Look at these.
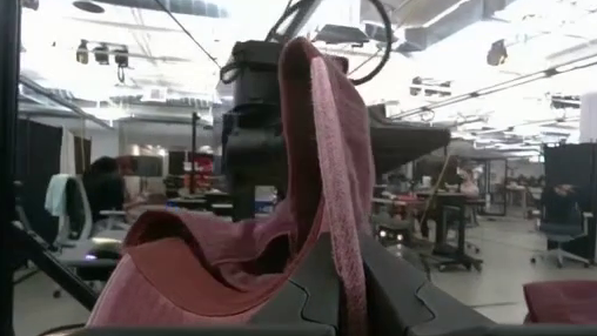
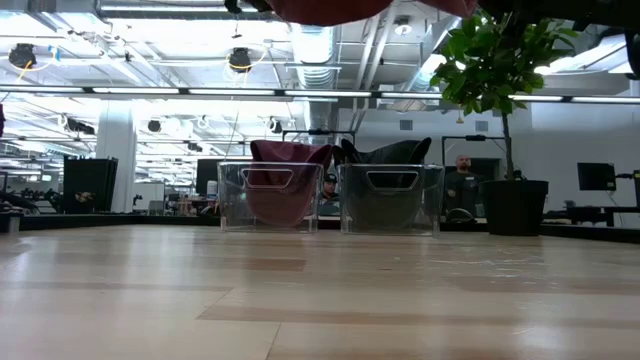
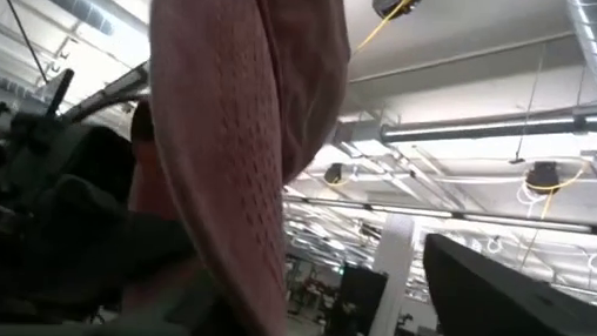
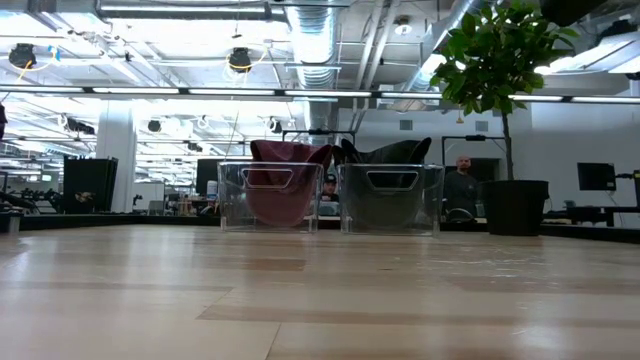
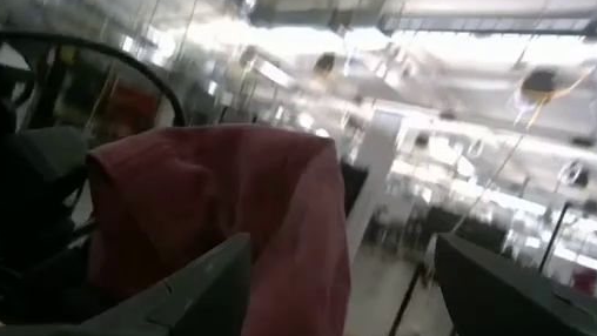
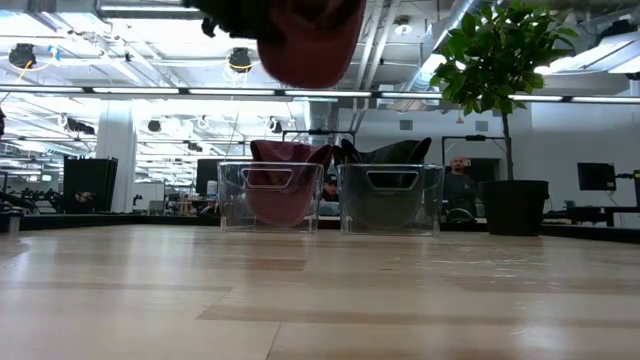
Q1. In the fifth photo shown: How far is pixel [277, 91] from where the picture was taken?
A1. 469 cm

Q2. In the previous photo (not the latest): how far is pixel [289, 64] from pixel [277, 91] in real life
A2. 35 cm

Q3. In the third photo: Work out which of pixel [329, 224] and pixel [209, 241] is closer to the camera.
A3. pixel [209, 241]

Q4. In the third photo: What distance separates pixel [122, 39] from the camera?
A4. 348 cm

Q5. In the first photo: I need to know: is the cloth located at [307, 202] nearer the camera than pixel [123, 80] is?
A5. yes

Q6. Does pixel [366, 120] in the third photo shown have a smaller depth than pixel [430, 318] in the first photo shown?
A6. no

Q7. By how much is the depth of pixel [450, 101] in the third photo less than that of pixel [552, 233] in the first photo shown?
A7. 151 cm

